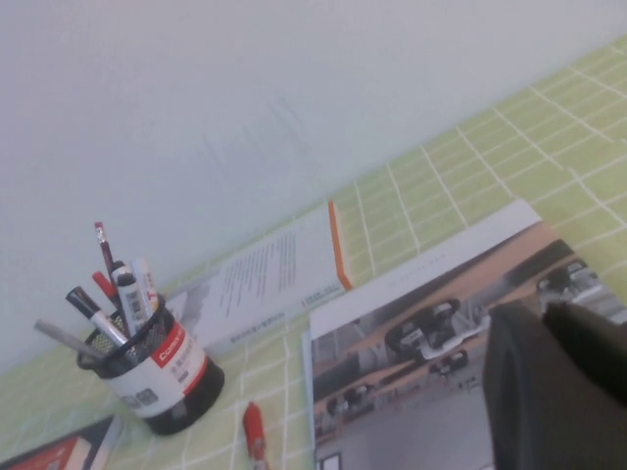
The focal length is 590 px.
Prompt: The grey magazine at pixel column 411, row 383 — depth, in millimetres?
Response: 398 mm

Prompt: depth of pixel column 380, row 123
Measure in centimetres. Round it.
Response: 76 cm

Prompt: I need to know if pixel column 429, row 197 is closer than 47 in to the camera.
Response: yes

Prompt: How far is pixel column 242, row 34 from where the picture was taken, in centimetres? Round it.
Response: 71 cm

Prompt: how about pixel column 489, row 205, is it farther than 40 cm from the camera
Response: yes

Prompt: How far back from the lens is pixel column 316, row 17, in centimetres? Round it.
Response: 70 cm

